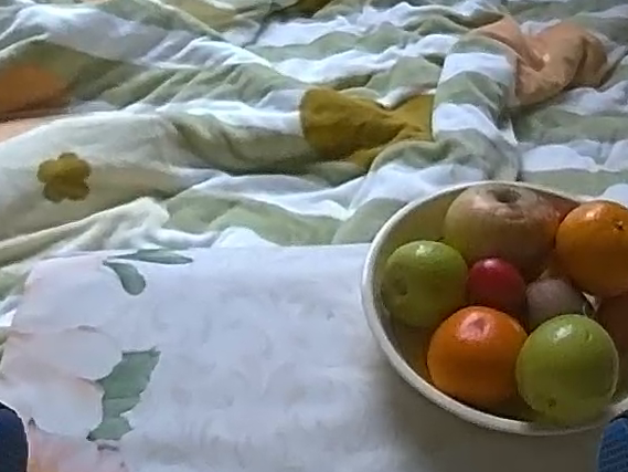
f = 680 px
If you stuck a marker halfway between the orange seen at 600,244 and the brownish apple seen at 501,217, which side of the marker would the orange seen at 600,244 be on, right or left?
right
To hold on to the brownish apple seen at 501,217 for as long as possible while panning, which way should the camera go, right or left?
right
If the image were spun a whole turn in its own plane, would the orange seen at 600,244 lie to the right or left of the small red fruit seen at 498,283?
right
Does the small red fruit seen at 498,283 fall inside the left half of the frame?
no
